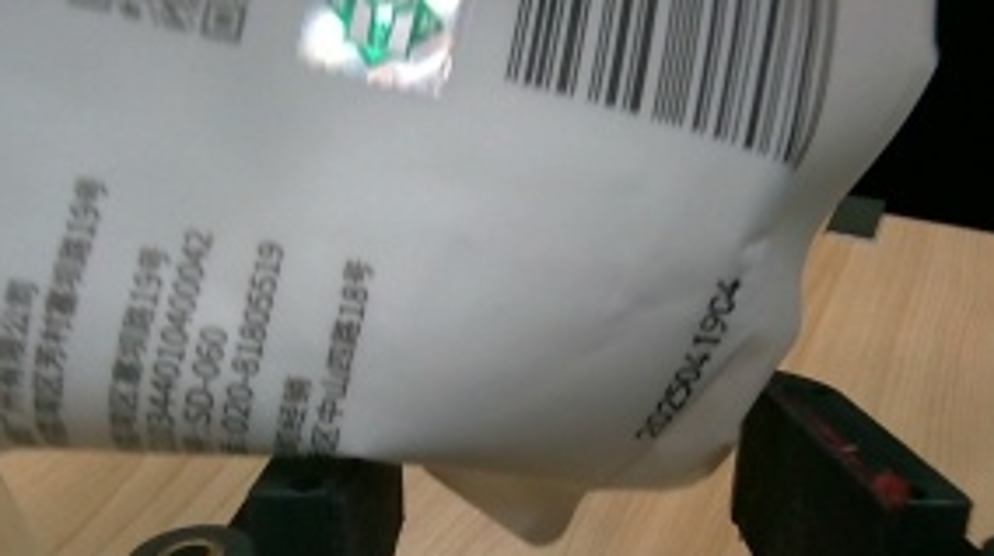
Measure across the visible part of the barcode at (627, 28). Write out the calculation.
True size ≈ 2.5 cm
Endpoints: (518, 8), (827, 67)
Apparent size = sqrt((827 - 518)^2 + (67 - 8)^2) = 315 px
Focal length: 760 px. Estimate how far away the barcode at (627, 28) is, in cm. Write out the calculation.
Depth = focal length * true size / apparent size = 760 * 2.5 / 315 = 6.0 cm
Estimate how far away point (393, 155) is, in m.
0.06
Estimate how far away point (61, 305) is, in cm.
6.4
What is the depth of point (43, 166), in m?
0.06
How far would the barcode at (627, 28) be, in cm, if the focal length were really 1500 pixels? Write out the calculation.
Depth = focal length * true size / apparent size = 1500 * 2.5 / 315 = 11.9 cm
